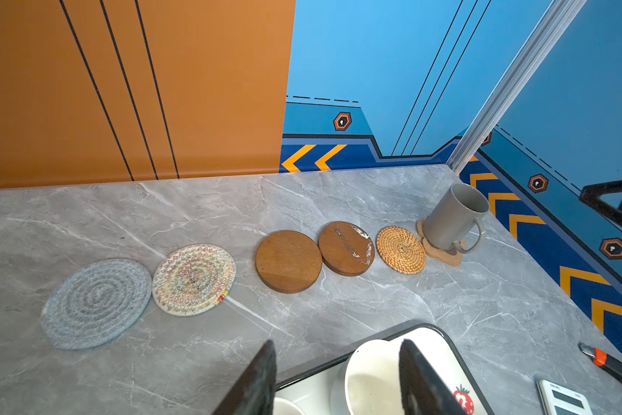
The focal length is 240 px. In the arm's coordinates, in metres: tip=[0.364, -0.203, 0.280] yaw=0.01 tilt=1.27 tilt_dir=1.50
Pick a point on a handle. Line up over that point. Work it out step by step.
Handle: pixel (477, 221)
Where the gripper would land: below the picture
Offset right in the picture ≈ 0.309 m
Offset up in the picture ≈ 0.278 m
Picture right, in the arm's axes = (cos(yaw), sin(yaw)) = (cos(0.01), sin(0.01)) = (1.000, 0.010)
Picture up, in the arm's axes = (-sin(yaw), cos(yaw)) = (-0.010, 1.000)
Move = offset right · picture right + offset up · picture up = 0.309 · (1.000, 0.010) + 0.278 · (-0.010, 1.000) = (0.306, 0.281) m
Target = tip + move = (0.364, -0.203) + (0.306, 0.281) = (0.670, 0.078) m
Distance to move = √(0.306² + 0.281²) = 0.415 m
Lined up before the move (within 0.02 m)? 0.415 ≥ 0.02, so no
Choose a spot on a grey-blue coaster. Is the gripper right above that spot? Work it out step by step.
Grey-blue coaster: pixel (98, 303)
Where the gripper would land: below the picture
Offset right in the picture ≈ -0.234 m
Offset up in the picture ≈ 0.114 m
Picture right, in the arm's axes = (cos(yaw), sin(yaw)) = (cos(0.01), sin(0.01)) = (1.000, 0.010)
Picture up, in the arm's axes = (-sin(yaw), cos(yaw)) = (-0.010, 1.000)
Move = offset right · picture right + offset up · picture up = -0.234 · (1.000, 0.010) + 0.114 · (-0.010, 1.000) = (-0.235, 0.112) m
Target = tip + move = (0.364, -0.203) + (-0.235, 0.112) = (0.129, -0.091) m
Distance to move = √((-0.235)² + 0.112²) = 0.260 m
Lined up (within 0.02 m)? 0.260 ≥ 0.02, so no
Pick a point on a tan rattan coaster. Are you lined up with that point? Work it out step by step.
Tan rattan coaster: pixel (399, 248)
Where the gripper would land: below the picture
Offset right in the picture ≈ 0.204 m
Offset up in the picture ≈ 0.277 m
Picture right, in the arm's axes = (cos(yaw), sin(yaw)) = (cos(0.01), sin(0.01)) = (1.000, 0.010)
Picture up, in the arm's axes = (-sin(yaw), cos(yaw)) = (-0.010, 1.000)
Move = offset right · picture right + offset up · picture up = 0.204 · (1.000, 0.010) + 0.277 · (-0.010, 1.000) = (0.201, 0.279) m
Target = tip + move = (0.364, -0.203) + (0.201, 0.279) = (0.565, 0.076) m
Distance to move = √(0.201² + 0.279²) = 0.344 m
Lined up (within 0.02 m)? 0.344 ≥ 0.02, so no
